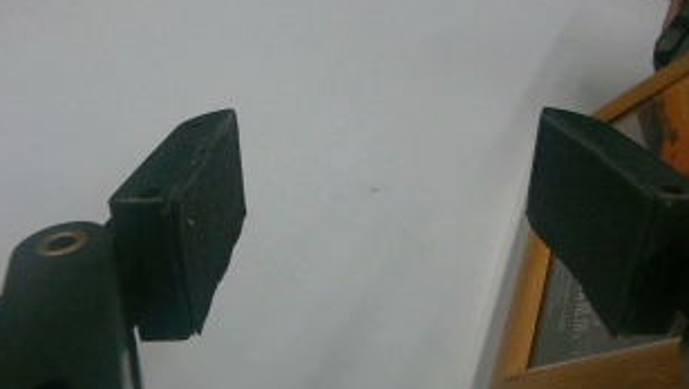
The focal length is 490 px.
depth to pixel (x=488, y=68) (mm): 350
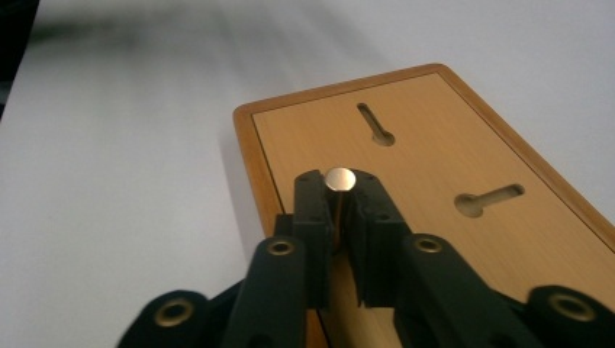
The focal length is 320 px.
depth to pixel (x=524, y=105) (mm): 186
